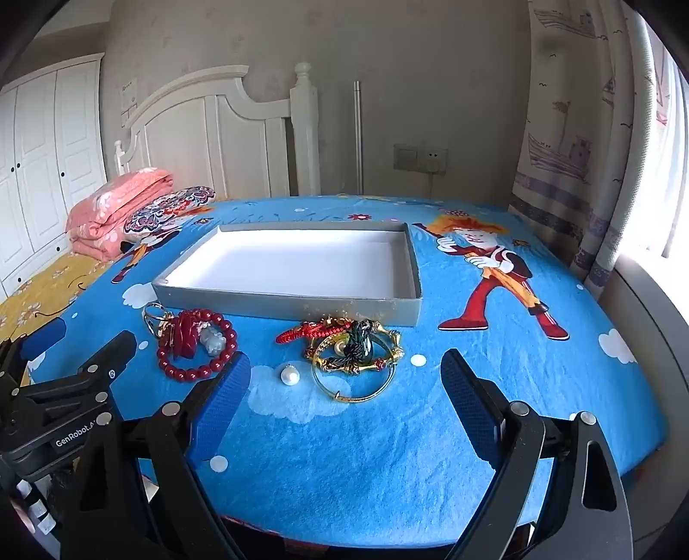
What depth does the camera see the surface at (347,343) at (cm)?

Roughly 19.9 centimeters.

please estimate depth for the surface at (336,277)
[cm]

Roughly 29.6 centimeters.

Which of these two is further from the camera: the surface at (159,205), the surface at (231,378)?

The surface at (159,205).

How far from the camera would you say the surface at (256,406) is (cm)?

Roughly 16.7 centimeters.

i need the depth for the surface at (509,347)
[cm]

Roughly 20.1 centimeters.

Report the depth value at the surface at (355,308). [cm]

Roughly 22.2 centimeters.

How far is it from the surface at (159,205) over to the surface at (256,406) (cm)?

Roughly 87.5 centimeters.

